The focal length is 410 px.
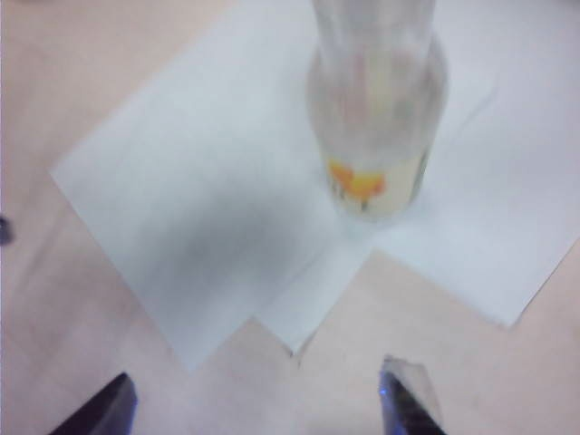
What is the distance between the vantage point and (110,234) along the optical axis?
0.333m

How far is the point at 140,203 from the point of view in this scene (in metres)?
0.335

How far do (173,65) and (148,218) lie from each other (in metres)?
0.136

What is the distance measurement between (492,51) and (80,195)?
34.6cm

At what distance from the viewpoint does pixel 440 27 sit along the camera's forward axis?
32.2cm

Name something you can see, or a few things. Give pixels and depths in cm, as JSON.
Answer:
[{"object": "bottle", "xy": [377, 108], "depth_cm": 16.6}]

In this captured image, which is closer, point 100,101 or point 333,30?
point 333,30

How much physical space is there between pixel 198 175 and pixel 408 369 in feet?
0.694

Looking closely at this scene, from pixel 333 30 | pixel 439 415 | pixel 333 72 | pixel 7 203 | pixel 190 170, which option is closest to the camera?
pixel 333 30

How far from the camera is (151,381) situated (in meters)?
0.300

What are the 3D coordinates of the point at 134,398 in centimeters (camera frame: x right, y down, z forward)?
(-3.8, 4.3, 9.8)

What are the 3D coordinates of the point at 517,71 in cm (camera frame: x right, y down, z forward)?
(16.3, -10.7, 30.4)

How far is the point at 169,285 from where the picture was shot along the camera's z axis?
1.033ft

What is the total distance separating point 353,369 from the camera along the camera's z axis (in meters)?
0.279

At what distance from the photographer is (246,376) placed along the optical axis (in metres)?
0.290

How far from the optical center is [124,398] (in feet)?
0.297

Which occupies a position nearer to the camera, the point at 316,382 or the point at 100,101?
the point at 316,382

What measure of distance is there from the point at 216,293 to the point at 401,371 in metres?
0.141
